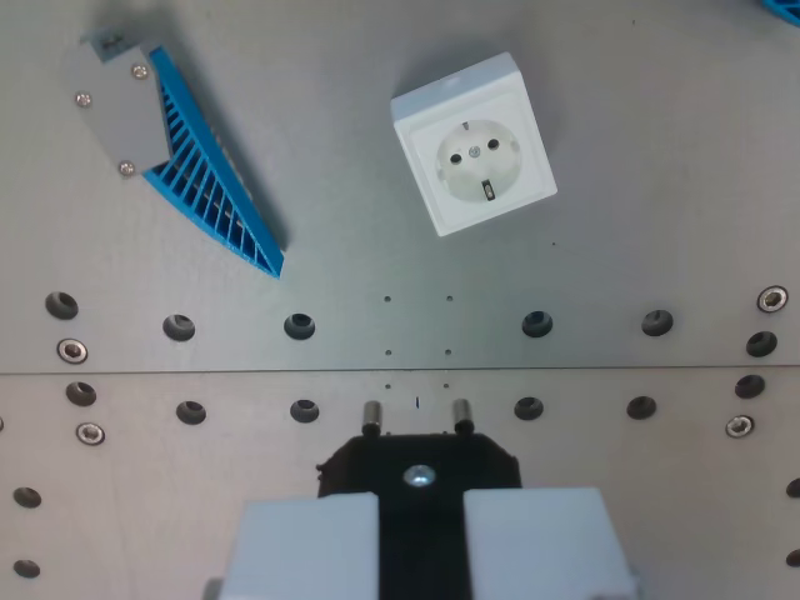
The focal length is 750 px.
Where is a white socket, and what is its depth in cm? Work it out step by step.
Location: (468, 131)
Edges: (448, 76), (501, 212)
Size in pixels = sqrt((501 - 448)^2 + (212 - 76)^2) = 146 px
Actual size: about 7.2 cm
Distance from the camera = focal length * actual size / size in pixels = 750 * 7.2 / 146 = 37.0 cm
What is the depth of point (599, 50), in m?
0.377
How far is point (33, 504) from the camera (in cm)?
51.0
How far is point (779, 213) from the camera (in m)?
0.418
